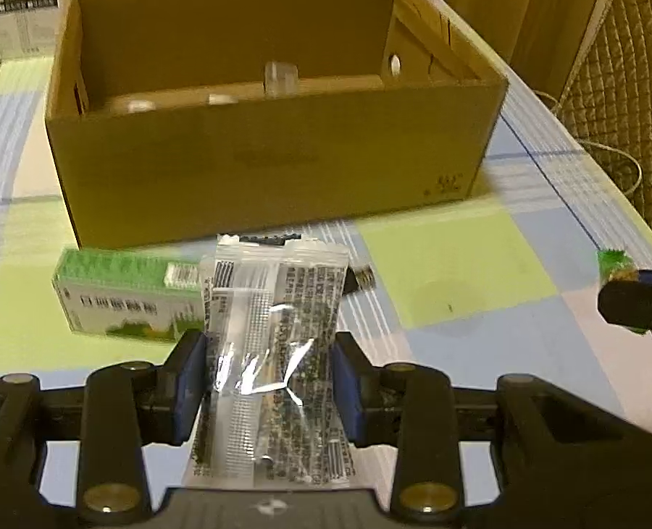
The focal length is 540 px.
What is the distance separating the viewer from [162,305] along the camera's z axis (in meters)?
0.316

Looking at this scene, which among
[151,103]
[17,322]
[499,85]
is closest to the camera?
[17,322]

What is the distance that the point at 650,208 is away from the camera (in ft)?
2.863

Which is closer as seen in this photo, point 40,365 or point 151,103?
point 40,365

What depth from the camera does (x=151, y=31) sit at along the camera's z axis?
1.523 ft

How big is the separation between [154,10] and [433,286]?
35.3cm

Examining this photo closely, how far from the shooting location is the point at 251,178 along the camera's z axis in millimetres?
375

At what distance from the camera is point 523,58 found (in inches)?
41.03

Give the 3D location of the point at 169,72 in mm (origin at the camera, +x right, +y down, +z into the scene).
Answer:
(-157, -195, 507)

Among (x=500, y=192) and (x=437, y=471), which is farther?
(x=500, y=192)

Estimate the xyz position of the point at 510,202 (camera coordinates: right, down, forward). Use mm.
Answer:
(176, -55, 491)

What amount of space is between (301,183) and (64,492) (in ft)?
0.874

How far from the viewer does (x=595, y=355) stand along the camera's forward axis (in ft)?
1.264

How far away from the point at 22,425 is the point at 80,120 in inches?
10.39

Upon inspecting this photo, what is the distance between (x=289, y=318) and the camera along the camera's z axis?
0.150 m

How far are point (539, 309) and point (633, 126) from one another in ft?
2.290

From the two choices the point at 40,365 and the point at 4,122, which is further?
the point at 4,122

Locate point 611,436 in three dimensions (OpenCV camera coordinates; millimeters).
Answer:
(47, 29, 76)

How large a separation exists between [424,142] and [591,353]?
0.213m

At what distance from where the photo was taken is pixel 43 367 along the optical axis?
31.8 centimetres

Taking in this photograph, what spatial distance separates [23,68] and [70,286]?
390 millimetres

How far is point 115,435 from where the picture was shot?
7.6 centimetres

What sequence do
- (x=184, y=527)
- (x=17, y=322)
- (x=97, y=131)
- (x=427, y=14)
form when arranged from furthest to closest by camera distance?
(x=427, y=14)
(x=17, y=322)
(x=97, y=131)
(x=184, y=527)
